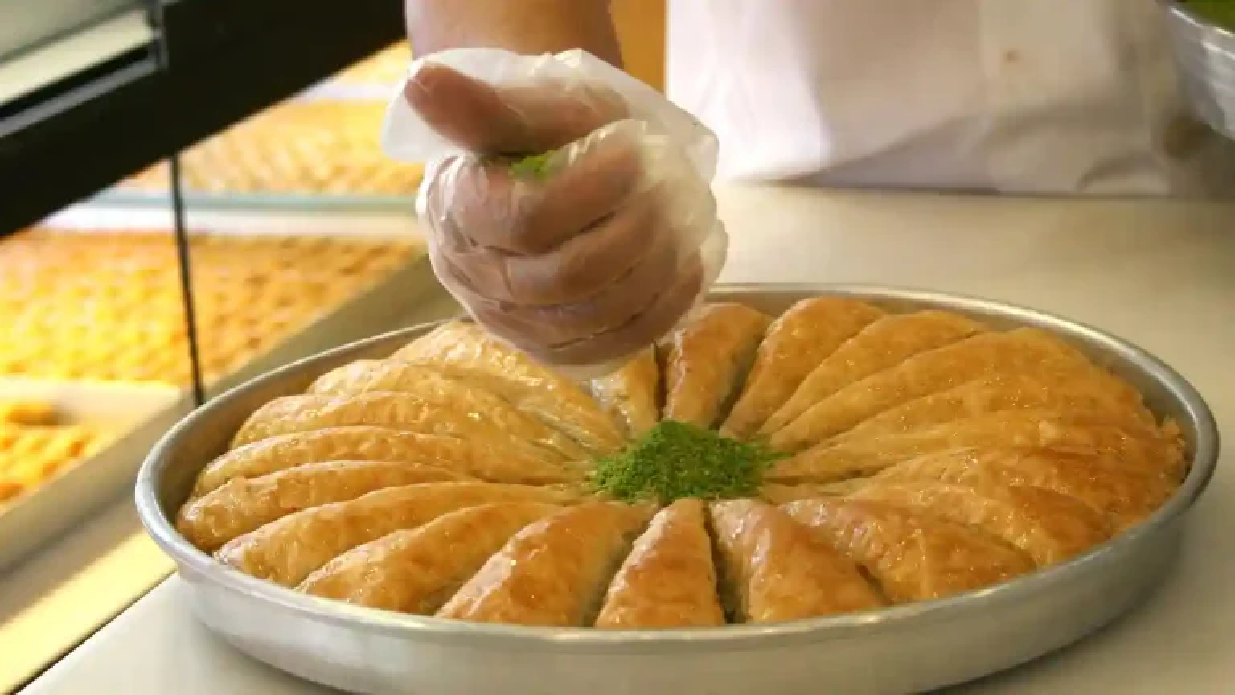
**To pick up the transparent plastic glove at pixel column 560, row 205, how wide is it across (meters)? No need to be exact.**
0.12 m

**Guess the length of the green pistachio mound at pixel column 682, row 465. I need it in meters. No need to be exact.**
0.07 m

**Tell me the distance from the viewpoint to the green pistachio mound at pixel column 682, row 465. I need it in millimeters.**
803 mm

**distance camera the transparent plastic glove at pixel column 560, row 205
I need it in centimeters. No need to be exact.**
73 cm

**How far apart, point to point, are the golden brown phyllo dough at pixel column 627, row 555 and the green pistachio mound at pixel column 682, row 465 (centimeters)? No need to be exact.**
7 cm

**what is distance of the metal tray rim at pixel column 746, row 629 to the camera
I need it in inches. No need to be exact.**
26 in

